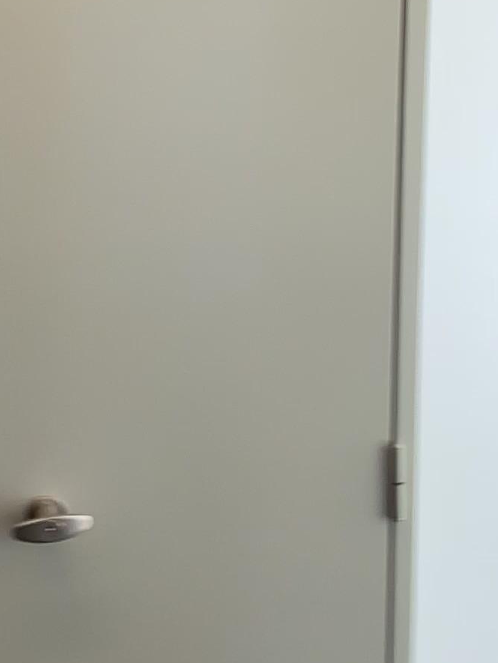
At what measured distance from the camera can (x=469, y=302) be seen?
78.7 inches

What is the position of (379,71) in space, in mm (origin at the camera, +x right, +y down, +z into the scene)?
(144, -285, 1307)

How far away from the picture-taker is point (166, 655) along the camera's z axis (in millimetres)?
1384

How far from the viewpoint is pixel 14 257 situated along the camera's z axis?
122cm

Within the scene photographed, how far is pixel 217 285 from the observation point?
1303 millimetres

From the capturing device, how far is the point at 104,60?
1.20 m

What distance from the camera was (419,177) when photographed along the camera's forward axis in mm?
1391

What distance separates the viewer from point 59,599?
4.36 feet

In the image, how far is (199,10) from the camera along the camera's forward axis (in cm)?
123

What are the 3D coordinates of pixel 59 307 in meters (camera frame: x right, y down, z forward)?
(-0.20, -0.02, 1.25)

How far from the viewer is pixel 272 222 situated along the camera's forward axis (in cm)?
131
